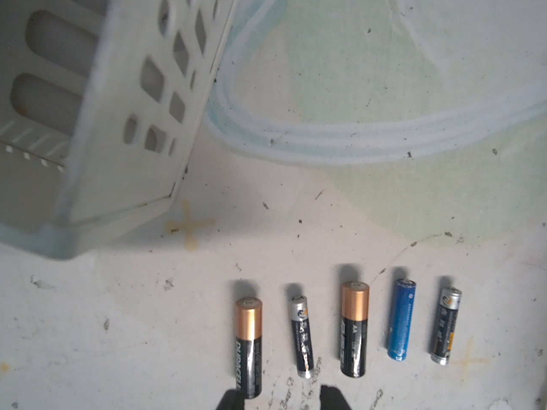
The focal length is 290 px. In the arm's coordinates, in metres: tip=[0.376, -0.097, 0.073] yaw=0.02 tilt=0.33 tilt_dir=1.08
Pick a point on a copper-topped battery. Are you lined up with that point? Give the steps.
Copper-topped battery: at (354, 289)
Spot straight below the gripper: (265, 303)
Error right in the image ≈ 0.044 m
Error up in the image ≈ 0.008 m
Image right, in the arm's axes = (cos(yaw), sin(yaw)) = (cos(0.02), sin(0.02)) = (1.000, 0.020)
Image up, in the arm's axes = (-sin(yaw), cos(yaw)) = (-0.020, 1.000)
Move = error right × image right + error up × image up = 0.044 × (1.000, 0.020) + 0.008 × (-0.020, 1.000) = (0.044, 0.009) m
Goal = tip + move = (0.376, -0.097) + (0.044, 0.009) = (0.420, -0.088) m
Distance to move = √(0.044² + 0.009²) = 0.045 m
Lined up (within 0.02 m)? 0.045 ≥ 0.02, so no
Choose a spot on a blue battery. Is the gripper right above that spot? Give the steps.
Blue battery: at (405, 287)
Spot straight below the gripper: (265, 303)
Error right in the image ≈ 0.074 m
Error up in the image ≈ 0.007 m
Image right, in the arm's axes = (cos(yaw), sin(yaw)) = (cos(0.02), sin(0.02)) = (1.000, 0.020)
Image up, in the arm's axes = (-sin(yaw), cos(yaw)) = (-0.020, 1.000)
Move = error right × image right + error up × image up = 0.074 × (1.000, 0.020) + 0.007 × (-0.020, 1.000) = (0.074, 0.008) m
Goal = tip + move = (0.376, -0.097) + (0.074, 0.008) = (0.450, -0.089) m
Distance to move = √(0.074² + 0.008²) = 0.074 m
Lined up (within 0.02 m)? 0.074 ≥ 0.02, so no
